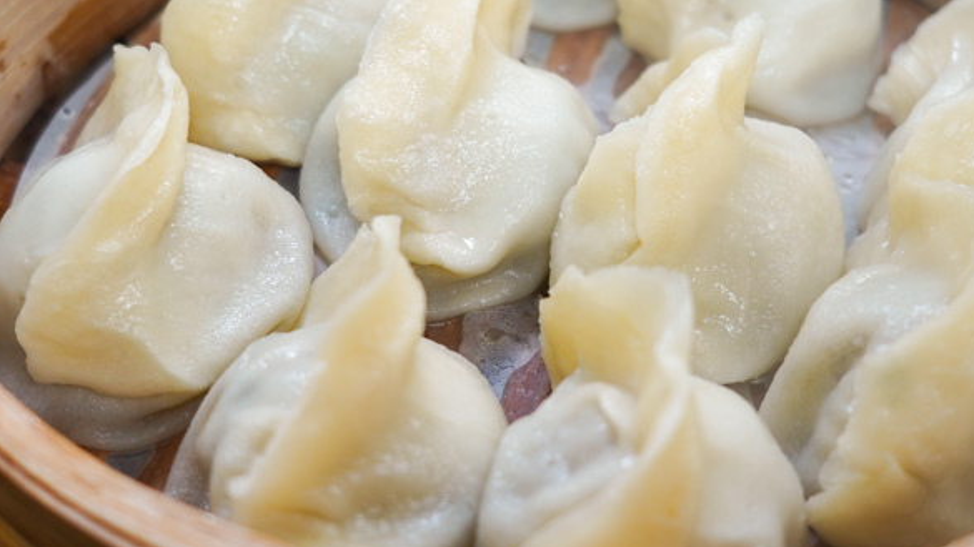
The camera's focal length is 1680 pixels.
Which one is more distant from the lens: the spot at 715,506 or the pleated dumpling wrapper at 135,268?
That's the pleated dumpling wrapper at 135,268.
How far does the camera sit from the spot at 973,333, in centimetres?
It's about 24.6 centimetres away.
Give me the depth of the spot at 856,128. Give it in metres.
Looks like 0.333 metres.
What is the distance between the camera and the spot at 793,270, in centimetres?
Approximately 28.4 centimetres.
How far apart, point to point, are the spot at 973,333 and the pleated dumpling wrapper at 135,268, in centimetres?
Around 13.2 centimetres, point to point.
